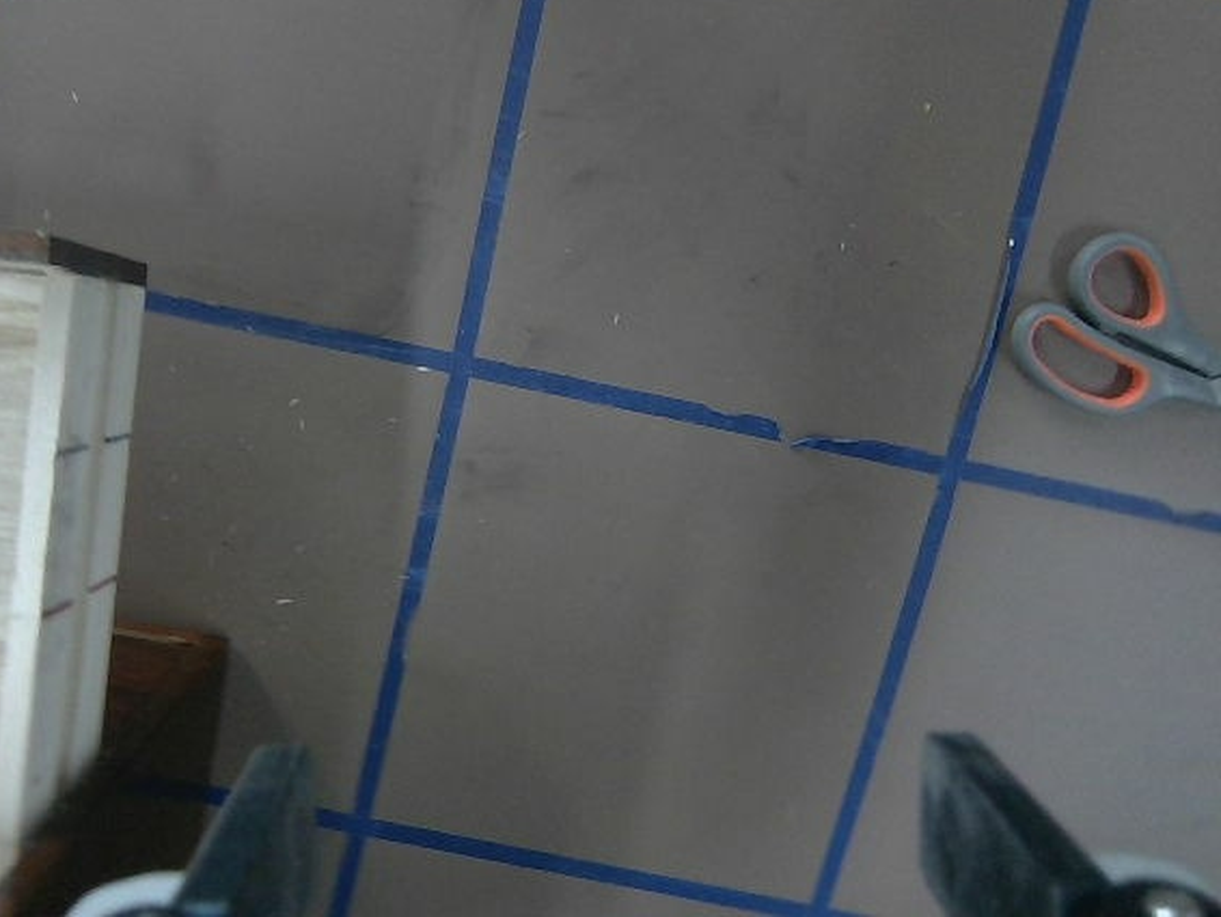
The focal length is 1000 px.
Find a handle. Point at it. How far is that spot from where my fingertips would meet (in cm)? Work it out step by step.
Where the fingertips would meet: pixel (609, 763), depth: about 16.0 cm
Handle: pixel (1161, 329), depth: about 46.5 cm
Ahead = object depth - fingertip depth = 46.5 - 16.0 = 30.5 cm
Right of the fingertips: about 28.0 cm
Down from the fingertips: about -9.2 cm
Distance = sqrt(ahead^2 + right^2 + down^2) = sqrt(30.5^2 + 28.0^2 + (-9.2)^2) = 42.4 cm
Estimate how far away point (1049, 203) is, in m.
0.458
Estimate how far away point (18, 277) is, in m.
0.343
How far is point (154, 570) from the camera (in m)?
0.483
